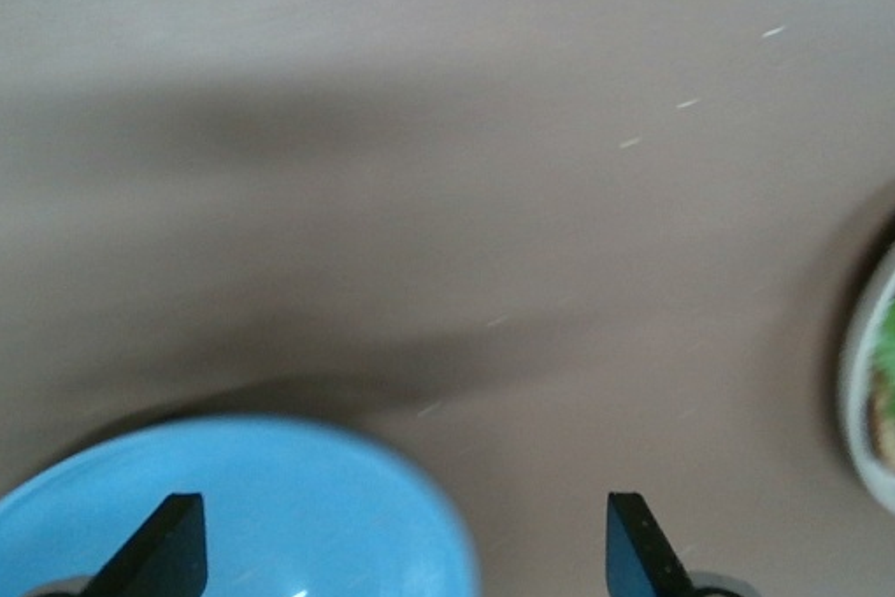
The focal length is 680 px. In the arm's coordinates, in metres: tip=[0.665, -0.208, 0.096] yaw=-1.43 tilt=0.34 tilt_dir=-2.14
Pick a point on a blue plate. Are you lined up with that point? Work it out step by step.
Blue plate: pixel (337, 553)
Going straight down, the gripper lands at: (351, 329)
Error right in the image ~ -0.013 m
Error up in the image ~ -0.096 m
Image right, in the arm's axes = (cos(yaw), sin(yaw)) = (cos(-1.43), sin(-1.43)) = (0.140, -0.990)
Image up, in the arm's axes = (-sin(yaw), cos(yaw)) = (0.990, 0.140)
Move = error right * image right + error up * image up = -0.013 * (0.140, -0.990) + (-0.096) * (0.990, 0.140) = (-0.097, -0.001) m
Target = tip + move = (0.665, -0.208) + (-0.097, -0.001) = (0.568, -0.209) m
Length of the move = sqrt((-0.097)**2 + (-0.001)**2) = 0.097 m
Lined up (within 0.02 m)? 0.097 >= 0.02, so no
